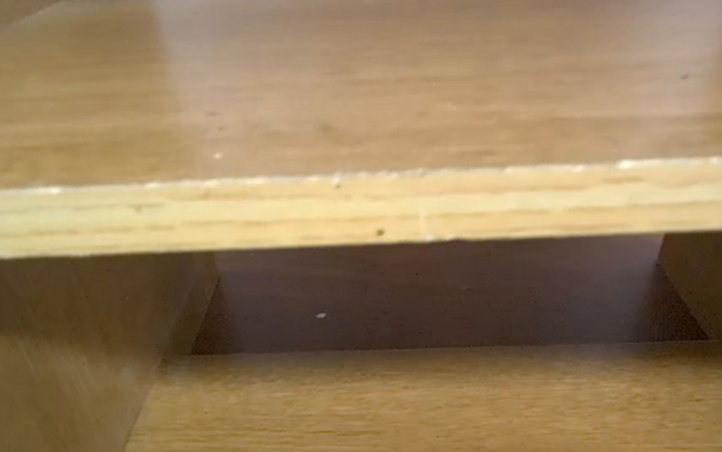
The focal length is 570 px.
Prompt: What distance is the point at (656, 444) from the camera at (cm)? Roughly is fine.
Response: about 23 cm

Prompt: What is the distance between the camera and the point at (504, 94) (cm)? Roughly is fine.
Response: about 11 cm

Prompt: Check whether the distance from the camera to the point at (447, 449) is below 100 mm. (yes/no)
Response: no

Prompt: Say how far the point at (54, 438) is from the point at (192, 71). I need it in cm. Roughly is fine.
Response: about 13 cm

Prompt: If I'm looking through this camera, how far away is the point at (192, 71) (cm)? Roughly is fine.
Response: about 14 cm

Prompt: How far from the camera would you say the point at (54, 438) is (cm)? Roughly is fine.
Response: about 19 cm

